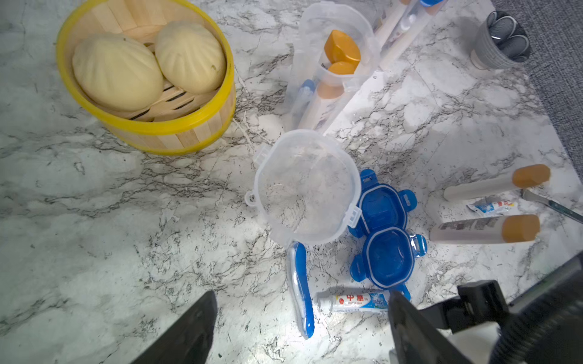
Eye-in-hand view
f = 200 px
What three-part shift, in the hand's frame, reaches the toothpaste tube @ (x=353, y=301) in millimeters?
Shift 73 mm to the right, 162 mm down and 113 mm forward.
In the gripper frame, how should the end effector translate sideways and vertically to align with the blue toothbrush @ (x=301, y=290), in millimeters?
The in-plane displacement from the gripper axis to the blue toothbrush @ (x=301, y=290) amounts to 4 mm to the right and 122 mm down.
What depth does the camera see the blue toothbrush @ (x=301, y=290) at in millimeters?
Its depth is about 238 mm.
